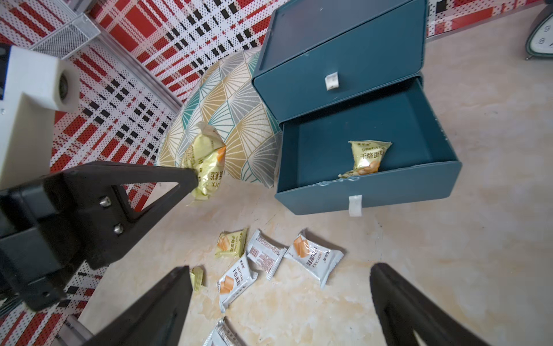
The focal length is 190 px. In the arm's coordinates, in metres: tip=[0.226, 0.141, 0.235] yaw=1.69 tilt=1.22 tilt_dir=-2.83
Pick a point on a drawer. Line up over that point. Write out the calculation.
Drawer: at (390, 114)
Going straight down, the gripper lands at: (360, 323)
Gap right in the image ≈ 0.118 m
Gap up in the image ≈ 0.226 m
Image right, in the arm's axes = (cos(yaw), sin(yaw)) = (cos(1.69), sin(1.69)) = (-0.119, 0.993)
Image up, in the arm's axes = (-sin(yaw), cos(yaw)) = (-0.993, -0.119)
Move = gap right · image right + gap up · image up = 0.118 · (-0.119, 0.993) + 0.226 · (-0.993, -0.119) = (-0.238, 0.090) m
Target = tip + move = (0.226, 0.141) + (-0.238, 0.090) = (-0.012, 0.231) m
Distance to move = √((-0.238)² + 0.090²) = 0.254 m
Lined up before moving (within 0.02 m)? 0.254 ≥ 0.02, so no
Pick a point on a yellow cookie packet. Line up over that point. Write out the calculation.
Yellow cookie packet: at (231, 243)
Going straight down, the gripper lands at: (360, 323)
Gap right in the image ≈ -0.216 m
Gap up in the image ≈ 0.126 m
Image right, in the arm's axes = (cos(yaw), sin(yaw)) = (cos(1.69), sin(1.69)) = (-0.119, 0.993)
Image up, in the arm's axes = (-sin(yaw), cos(yaw)) = (-0.993, -0.119)
Move = gap right · image right + gap up · image up = -0.216 · (-0.119, 0.993) + 0.126 · (-0.993, -0.119) = (-0.099, -0.229) m
Target = tip + move = (0.226, 0.141) + (-0.099, -0.229) = (0.127, -0.088) m
Distance to move = √((-0.099)² + (-0.229)²) = 0.249 m
Lined up before moving (within 0.02 m)? 0.249 ≥ 0.02, so no
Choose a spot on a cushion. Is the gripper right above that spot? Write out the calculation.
Cushion: at (225, 102)
Going straight down, the gripper lands at: (360, 323)
Gap right in the image ≈ -0.160 m
Gap up in the image ≈ 0.348 m
Image right, in the arm's axes = (cos(yaw), sin(yaw)) = (cos(1.69), sin(1.69)) = (-0.119, 0.993)
Image up, in the arm's axes = (-sin(yaw), cos(yaw)) = (-0.993, -0.119)
Move = gap right · image right + gap up · image up = -0.160 · (-0.119, 0.993) + 0.348 · (-0.993, -0.119) = (-0.327, -0.200) m
Target = tip + move = (0.226, 0.141) + (-0.327, -0.200) = (-0.101, -0.059) m
Distance to move = √((-0.327)² + (-0.200)²) = 0.383 m
Lined up (within 0.02 m)? 0.383 ≥ 0.02, so no
